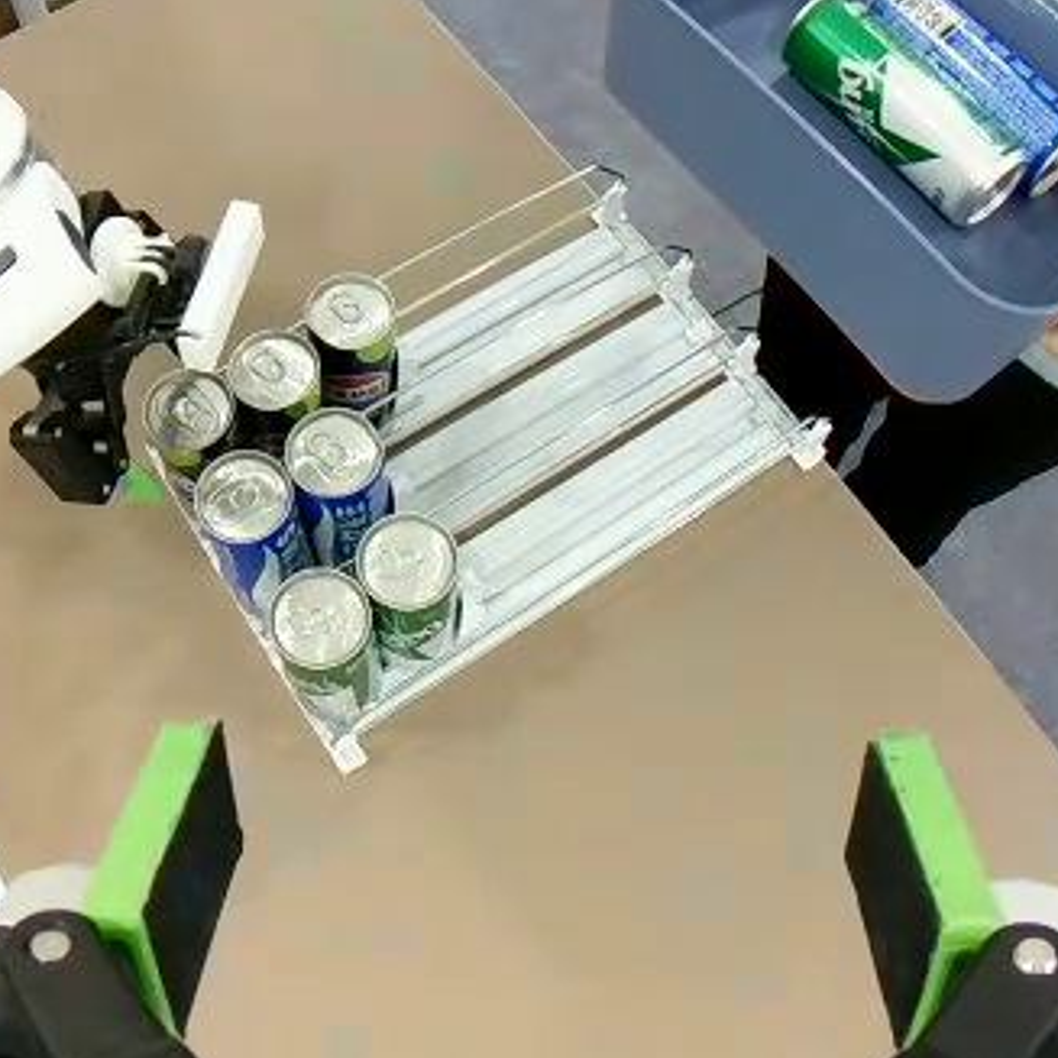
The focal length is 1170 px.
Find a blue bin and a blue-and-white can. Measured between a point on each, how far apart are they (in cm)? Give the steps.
Blue bin: at (933, 299), depth: about 50.3 cm
Blue-and-white can: at (338, 451), depth: about 60.3 cm
Offset across the image: about 29.0 cm
Depth offset = 60.3 - 50.3 = 10.0 cm
Total distance = sqrt(offset across the image^2 + depth offset^2) = sqrt(29.0^2 + 10.0^2) = 30.7 cm
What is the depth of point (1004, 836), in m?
0.669
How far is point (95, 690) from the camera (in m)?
0.678
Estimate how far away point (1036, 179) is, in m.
0.560
